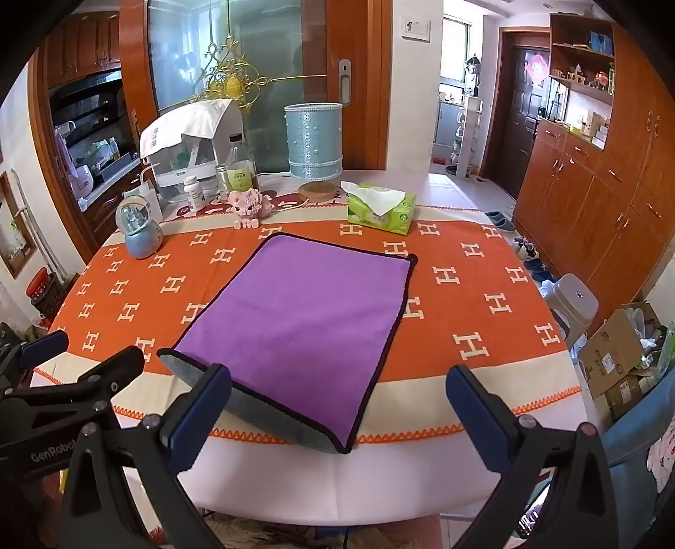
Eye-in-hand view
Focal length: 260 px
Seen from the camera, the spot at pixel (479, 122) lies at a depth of 88 inches.
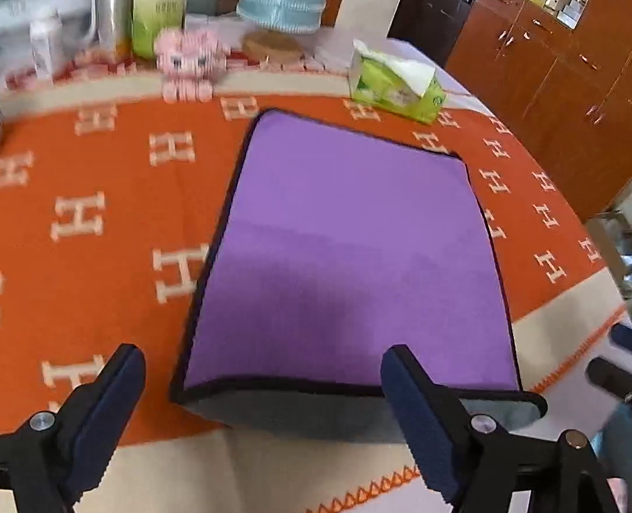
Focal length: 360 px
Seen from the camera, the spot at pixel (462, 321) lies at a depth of 12 inches.
